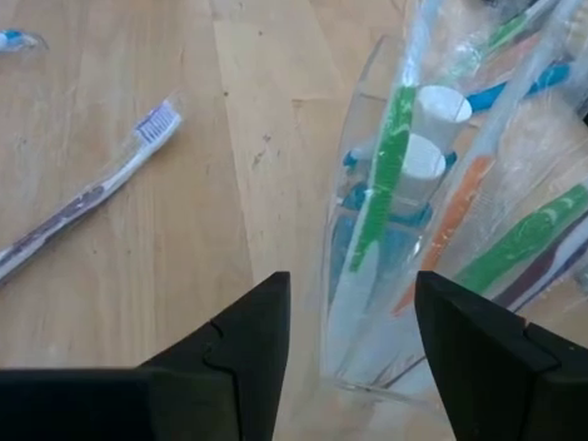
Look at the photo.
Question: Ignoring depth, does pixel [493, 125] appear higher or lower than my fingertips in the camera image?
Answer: higher

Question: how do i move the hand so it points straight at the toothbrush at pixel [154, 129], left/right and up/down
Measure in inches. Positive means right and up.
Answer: [-4.2, +0.8]

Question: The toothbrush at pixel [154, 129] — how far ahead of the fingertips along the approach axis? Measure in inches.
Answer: 5.9

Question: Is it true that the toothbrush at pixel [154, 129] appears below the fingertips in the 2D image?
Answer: no

